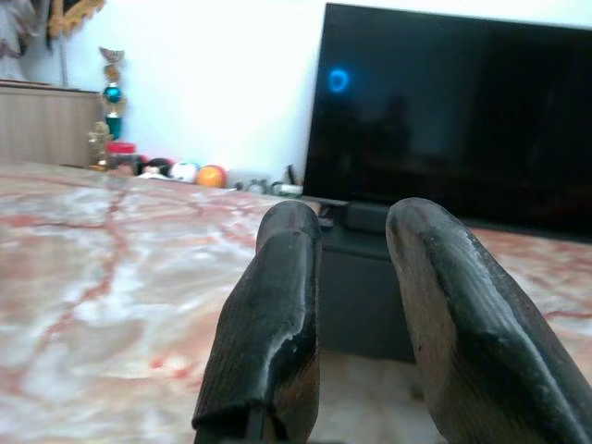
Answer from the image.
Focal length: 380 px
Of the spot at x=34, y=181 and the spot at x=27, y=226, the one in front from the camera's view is the spot at x=27, y=226.
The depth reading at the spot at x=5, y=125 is 112 centimetres.
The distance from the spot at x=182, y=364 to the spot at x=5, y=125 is 122 centimetres.
